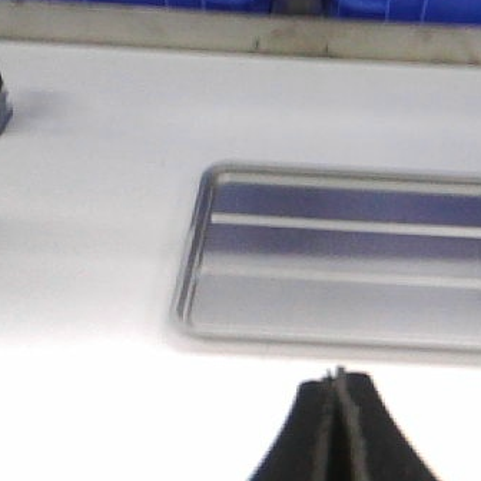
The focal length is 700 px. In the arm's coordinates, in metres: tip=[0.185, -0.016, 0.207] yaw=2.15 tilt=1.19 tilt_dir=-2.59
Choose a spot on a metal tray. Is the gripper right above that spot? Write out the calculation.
Metal tray: pixel (322, 256)
Where the gripper would land: below the image
Offset right in the image ≈ 0.007 m
Offset up in the image ≈ 0.234 m
Image right, in the arm's axes = (cos(yaw), sin(yaw)) = (cos(2.15), sin(2.15)) = (-0.547, 0.837)
Image up, in the arm's axes = (-sin(yaw), cos(yaw)) = (-0.837, -0.547)
Move = offset right * image right + offset up * image up = 0.007 * (-0.547, 0.837) + 0.234 * (-0.837, -0.547) = (-0.200, -0.122) m
New position = tip + move = (0.185, -0.016) + (-0.200, -0.122) = (-0.015, -0.138) m
Length of the move = sqrt((-0.200)^2 + (-0.122)^2) = 0.234 m
Lined up (within 0.02 m)? 0.234 >= 0.02, so no
